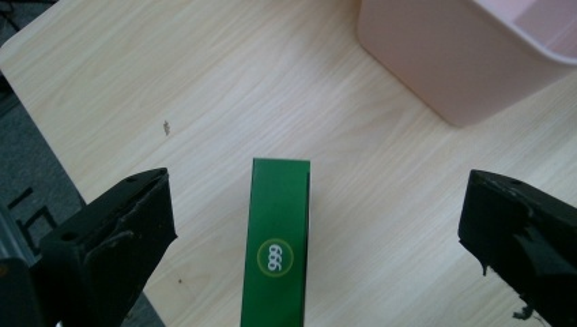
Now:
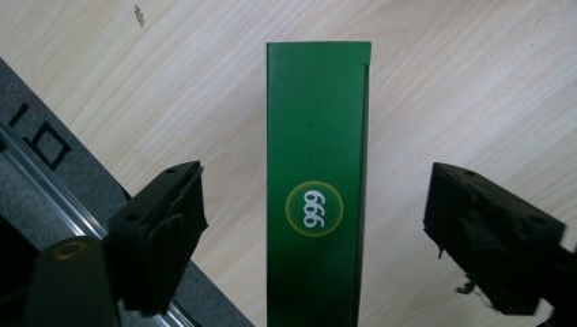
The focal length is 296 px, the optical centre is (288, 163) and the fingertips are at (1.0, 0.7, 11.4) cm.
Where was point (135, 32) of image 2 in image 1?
[161, 138]
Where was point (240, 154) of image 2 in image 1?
[230, 238]
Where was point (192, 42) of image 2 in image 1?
[203, 149]
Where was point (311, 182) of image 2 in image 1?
[274, 239]
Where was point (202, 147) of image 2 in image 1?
[199, 230]
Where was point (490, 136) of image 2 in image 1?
[431, 231]
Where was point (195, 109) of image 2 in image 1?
[198, 198]
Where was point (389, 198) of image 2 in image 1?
[354, 281]
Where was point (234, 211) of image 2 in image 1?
[220, 289]
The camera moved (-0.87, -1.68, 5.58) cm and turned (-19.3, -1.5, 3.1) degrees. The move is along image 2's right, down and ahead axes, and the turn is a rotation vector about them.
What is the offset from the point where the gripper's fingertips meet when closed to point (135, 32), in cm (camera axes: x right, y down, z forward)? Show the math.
In image 1: (161, 138)
Lens distortion: small
With the camera's turn undone = (161, 138) rotated by (19.3, 1.5, -3.1) degrees = (156, 39)
Shift in x = 156 − 135 = 21 px
Pixels from centre = 156 − 288 = -132 px
Depth = (focal length × move right − pixels from centre × move ahead) / shift = (296 × (-0.87) − (-132) × 5.58) / 21 = (-257.52 − (-736.56)) / 21 = 479.04 / 21 = 22.8 cm
Right of the camera ≈ -11.9 cm
Down from the camera ≈ -10.2 cm
From the fingertips = (right, down, depth) − fingertips = (-11.9, -10.2, 22.8) − (1.0, 0.7, 11.4) = (-12.9, -10.9, 11.4) cm
Between the fingers? no
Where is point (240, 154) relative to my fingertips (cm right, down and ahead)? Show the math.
In image 1: (230, 238)
Lens distortion: small
With the camera's turn undone = (230, 238) rotated by (19.3, 1.5, -3.1) degrees = (241, 139)
Shift in y = 139 − 154 = -15 px
Pixels from centre = 139 − 163 = -24 px
Depth = (focal length × move down − pixels from centre × move ahead) / shift = (296 × (-1.68) − (-24) × 5.58) / (-15) = (-497.28 − (-133.92)) / (-15) = -363.36 / (-15) = 24.2 cm
Right of the camera = (x − centre x) × depth / focal length = (240 − 288) × 24.2 / 296 = -3.9 cm
Down from the camera = (y − centre y) × depth / focal length = (154 − 163) × 24.2 / 296 = -0.7 cm
From the fingertips = (right, down, depth) − fingertips = (-3.9, -0.7, 24.2) − (1.0, 0.7, 11.4) = (-4.9, -1.4, 12.8) cm
Between the fingers? no
